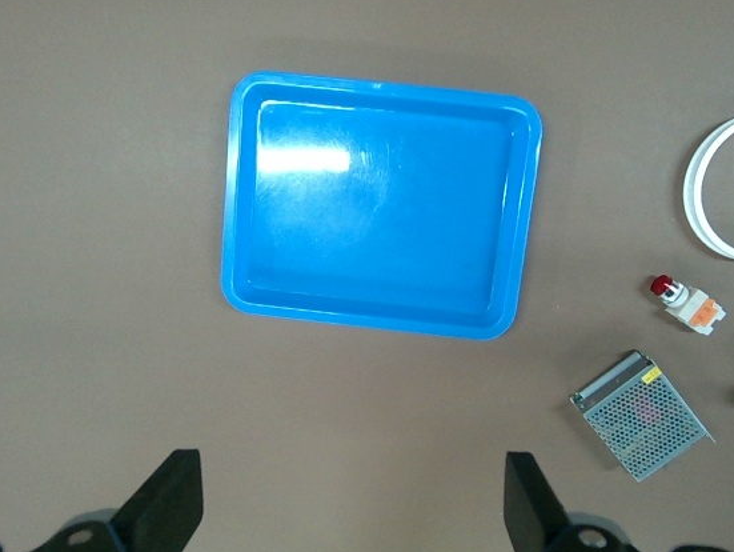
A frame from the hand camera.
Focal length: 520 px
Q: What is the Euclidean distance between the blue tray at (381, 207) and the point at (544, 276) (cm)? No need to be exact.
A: 20 cm
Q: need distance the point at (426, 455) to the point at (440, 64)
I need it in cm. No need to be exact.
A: 46 cm
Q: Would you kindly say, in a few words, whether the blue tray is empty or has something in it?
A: It is empty.
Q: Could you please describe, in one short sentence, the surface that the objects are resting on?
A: The objects are resting on a plain, greyish-brown flat surface.
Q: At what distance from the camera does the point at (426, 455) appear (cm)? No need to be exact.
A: 63 cm
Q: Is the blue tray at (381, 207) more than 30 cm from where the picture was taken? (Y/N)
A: Y
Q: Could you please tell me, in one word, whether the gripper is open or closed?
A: Open
